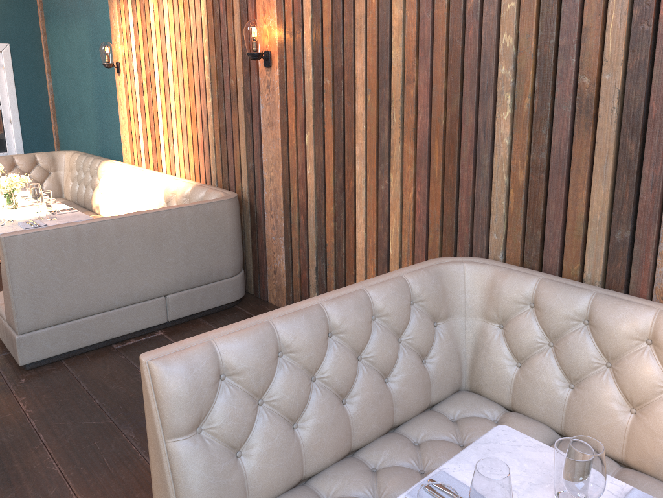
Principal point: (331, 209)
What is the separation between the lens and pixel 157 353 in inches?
72.8

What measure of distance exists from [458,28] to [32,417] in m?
2.95

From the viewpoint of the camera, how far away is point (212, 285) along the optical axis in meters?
4.24

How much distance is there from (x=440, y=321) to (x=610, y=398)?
745mm

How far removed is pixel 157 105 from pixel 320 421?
13.5 ft

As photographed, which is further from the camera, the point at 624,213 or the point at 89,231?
the point at 89,231

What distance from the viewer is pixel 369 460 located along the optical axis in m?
2.20

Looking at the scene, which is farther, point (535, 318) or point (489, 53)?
point (489, 53)

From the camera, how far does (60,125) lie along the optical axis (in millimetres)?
8064

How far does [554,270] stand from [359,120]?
142 cm

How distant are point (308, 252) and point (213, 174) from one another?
1317 millimetres

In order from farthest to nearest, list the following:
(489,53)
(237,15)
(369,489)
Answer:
(237,15), (489,53), (369,489)

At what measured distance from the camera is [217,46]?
4.46m

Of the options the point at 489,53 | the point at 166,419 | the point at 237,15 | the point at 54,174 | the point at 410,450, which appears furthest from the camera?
the point at 54,174

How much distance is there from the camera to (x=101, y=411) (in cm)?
306

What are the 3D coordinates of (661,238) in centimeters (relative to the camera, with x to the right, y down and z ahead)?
(129, 11, 224)

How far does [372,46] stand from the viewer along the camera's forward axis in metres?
3.22

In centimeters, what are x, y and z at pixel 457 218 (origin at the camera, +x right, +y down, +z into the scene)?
(66, 4, 299)

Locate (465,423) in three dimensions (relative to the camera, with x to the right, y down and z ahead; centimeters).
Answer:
(56, 88, 238)

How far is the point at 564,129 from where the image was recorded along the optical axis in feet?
8.05

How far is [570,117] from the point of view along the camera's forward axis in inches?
95.7

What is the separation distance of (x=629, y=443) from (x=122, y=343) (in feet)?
9.93

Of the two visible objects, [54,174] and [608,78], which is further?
[54,174]
